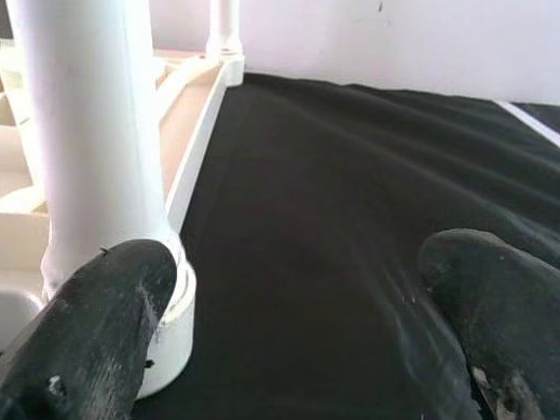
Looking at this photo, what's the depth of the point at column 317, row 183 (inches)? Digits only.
13.6
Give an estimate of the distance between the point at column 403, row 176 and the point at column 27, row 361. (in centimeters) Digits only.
35.4
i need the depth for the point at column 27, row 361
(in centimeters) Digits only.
5.6
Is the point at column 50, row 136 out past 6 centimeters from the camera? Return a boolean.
True
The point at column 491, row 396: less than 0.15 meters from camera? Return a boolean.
True
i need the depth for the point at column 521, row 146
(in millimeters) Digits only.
476
